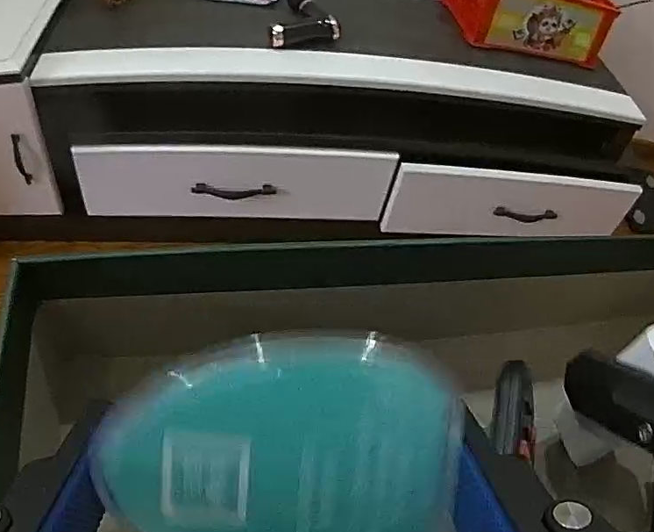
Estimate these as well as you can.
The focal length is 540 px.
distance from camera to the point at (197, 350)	16.8cm
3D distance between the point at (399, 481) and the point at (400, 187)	94.6cm
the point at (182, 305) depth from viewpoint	14.9cm
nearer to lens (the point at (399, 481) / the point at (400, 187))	The point at (399, 481)
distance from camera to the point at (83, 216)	101.0cm
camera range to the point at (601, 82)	102.1cm
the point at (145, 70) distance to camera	78.5cm
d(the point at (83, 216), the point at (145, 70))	37.1cm
